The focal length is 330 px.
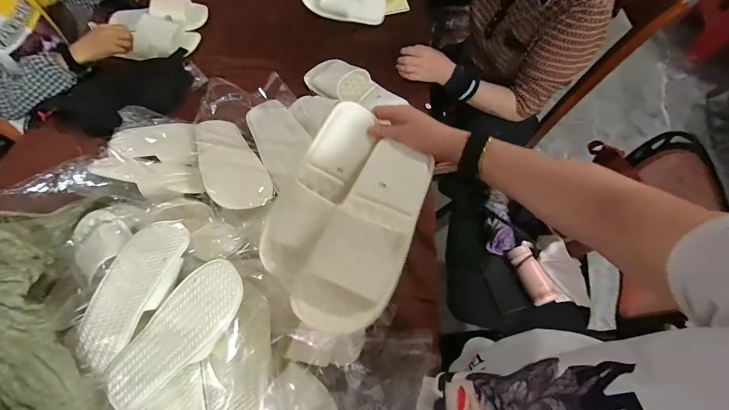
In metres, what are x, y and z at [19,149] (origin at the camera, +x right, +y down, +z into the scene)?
(-0.800, -0.129, 0.766)

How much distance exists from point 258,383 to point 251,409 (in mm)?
35

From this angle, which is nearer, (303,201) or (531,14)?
(303,201)

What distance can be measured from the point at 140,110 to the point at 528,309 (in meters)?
1.069

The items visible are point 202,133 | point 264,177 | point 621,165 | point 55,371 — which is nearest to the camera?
point 55,371

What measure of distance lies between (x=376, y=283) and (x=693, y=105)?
6.985 ft

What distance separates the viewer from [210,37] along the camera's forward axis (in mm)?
894

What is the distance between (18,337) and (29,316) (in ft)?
0.091

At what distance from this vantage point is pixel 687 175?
0.731 metres

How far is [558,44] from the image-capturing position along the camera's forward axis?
71.9cm

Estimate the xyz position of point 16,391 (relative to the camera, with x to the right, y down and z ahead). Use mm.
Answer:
(-421, 226, 398)

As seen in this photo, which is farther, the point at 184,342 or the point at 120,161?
the point at 120,161

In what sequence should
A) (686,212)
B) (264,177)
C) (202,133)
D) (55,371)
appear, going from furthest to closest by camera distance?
1. (202,133)
2. (264,177)
3. (55,371)
4. (686,212)

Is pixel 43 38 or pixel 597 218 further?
pixel 43 38

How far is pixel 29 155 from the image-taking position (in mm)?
773

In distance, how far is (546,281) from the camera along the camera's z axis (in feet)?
2.899

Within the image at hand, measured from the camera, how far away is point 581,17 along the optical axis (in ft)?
2.207

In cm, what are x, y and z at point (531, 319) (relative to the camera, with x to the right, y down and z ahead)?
(44.5, 30.5, 88.7)

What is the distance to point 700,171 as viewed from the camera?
0.700m

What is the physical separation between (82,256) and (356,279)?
18.47 inches

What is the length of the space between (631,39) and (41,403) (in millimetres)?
1225

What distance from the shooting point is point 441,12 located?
1515 mm

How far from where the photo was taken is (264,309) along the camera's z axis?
0.499 metres
